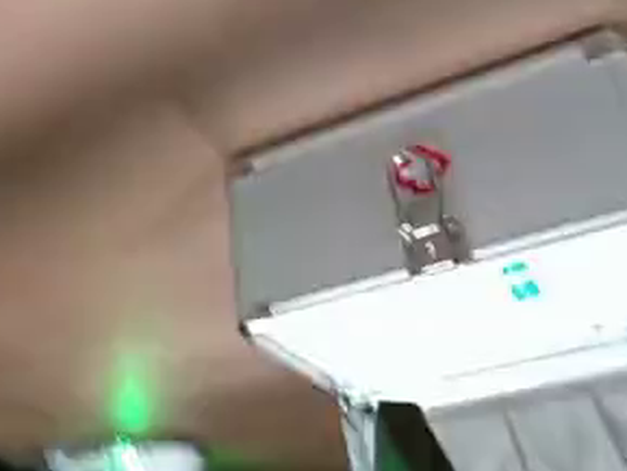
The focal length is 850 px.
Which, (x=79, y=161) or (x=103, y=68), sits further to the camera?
(x=79, y=161)

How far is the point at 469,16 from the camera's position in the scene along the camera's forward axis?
0.459 metres

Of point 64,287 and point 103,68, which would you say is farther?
point 64,287

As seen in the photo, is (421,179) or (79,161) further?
(79,161)

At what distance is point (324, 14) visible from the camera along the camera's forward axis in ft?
1.440

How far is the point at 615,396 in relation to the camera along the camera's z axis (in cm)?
59.5

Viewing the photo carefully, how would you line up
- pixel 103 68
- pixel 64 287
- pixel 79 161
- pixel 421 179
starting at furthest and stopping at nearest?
1. pixel 64 287
2. pixel 79 161
3. pixel 421 179
4. pixel 103 68

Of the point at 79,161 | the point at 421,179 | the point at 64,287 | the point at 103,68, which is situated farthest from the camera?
the point at 64,287

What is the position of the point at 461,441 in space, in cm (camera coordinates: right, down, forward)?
(9.8, 14.1, 62.5)

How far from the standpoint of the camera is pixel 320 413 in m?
1.138

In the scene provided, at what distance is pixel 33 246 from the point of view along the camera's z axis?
628 millimetres

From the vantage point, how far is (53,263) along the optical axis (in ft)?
2.162

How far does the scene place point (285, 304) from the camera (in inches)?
19.34

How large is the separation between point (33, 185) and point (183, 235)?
0.131m

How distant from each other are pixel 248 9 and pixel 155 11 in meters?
0.048

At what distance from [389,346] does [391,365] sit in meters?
0.041

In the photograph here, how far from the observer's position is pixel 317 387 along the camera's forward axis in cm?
103.1

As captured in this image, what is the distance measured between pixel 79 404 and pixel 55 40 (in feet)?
2.168

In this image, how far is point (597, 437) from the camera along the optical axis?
592 mm

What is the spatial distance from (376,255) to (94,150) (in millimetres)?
189

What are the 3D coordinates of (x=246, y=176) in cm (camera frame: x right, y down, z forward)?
(-4.4, -3.8, 53.6)

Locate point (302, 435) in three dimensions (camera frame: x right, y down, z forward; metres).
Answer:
(-0.021, 0.275, 1.221)

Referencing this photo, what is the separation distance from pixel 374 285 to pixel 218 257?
0.237 meters
